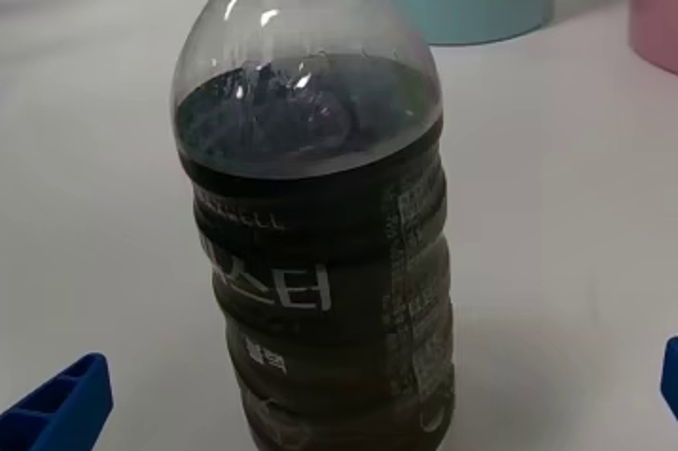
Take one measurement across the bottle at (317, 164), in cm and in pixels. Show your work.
Real size ≈ 6.2 cm
Opposite edges: (185, 171), (440, 159)
Size in pixels = √((440 − 185)² + (171 − 159)²) = 255 px
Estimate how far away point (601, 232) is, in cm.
32.9
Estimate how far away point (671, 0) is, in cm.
43.8
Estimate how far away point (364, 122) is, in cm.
16.7
